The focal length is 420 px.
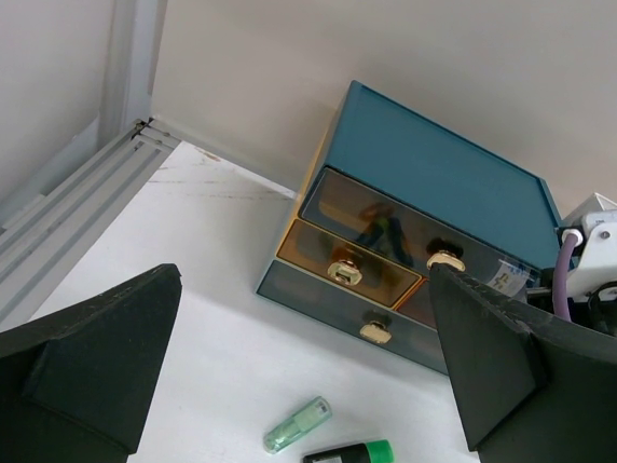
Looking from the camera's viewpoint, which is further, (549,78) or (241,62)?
(241,62)

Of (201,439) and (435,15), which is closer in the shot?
(201,439)

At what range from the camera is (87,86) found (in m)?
0.687

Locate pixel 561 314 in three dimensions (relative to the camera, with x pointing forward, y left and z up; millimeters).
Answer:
(312, -191, -63)

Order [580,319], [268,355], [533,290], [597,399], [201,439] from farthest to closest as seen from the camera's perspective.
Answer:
[268,355]
[201,439]
[533,290]
[580,319]
[597,399]

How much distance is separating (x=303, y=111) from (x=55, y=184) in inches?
17.29

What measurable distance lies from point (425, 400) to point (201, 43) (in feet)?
2.019

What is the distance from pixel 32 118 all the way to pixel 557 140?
2.488 feet

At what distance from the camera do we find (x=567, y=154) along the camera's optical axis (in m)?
0.644

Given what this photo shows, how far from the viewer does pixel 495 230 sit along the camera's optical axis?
461mm

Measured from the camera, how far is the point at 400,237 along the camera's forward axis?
45.4cm

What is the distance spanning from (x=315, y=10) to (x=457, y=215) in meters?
0.357

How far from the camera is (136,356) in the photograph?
0.385ft

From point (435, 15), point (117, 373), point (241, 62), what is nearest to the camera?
point (117, 373)

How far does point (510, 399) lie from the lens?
0.088m

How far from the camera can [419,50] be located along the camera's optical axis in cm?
59.3

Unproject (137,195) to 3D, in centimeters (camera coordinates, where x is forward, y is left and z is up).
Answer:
(60.3, 24.3, 5.1)

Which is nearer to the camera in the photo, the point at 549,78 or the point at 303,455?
the point at 303,455

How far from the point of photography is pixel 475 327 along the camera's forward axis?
10.7 cm

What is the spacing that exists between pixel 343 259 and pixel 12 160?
0.462 meters

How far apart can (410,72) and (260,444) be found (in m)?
0.527

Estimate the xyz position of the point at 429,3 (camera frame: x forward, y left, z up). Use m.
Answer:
(0.552, -0.162, 0.304)

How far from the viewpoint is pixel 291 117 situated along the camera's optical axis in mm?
699
